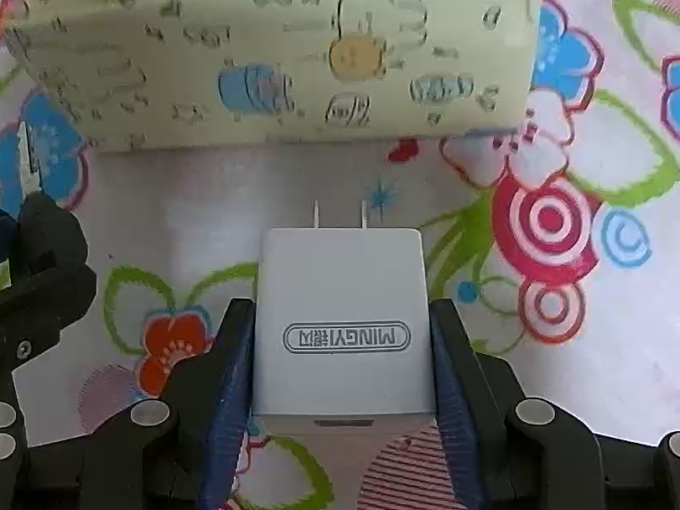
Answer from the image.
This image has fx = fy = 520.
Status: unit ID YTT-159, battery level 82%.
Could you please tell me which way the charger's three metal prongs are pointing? It has two prongs, pointing up.
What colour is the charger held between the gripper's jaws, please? White
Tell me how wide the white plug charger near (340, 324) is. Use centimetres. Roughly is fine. Approximately 4 cm
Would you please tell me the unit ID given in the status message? YTT-159
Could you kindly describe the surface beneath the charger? A colourful floral-patterned cloth
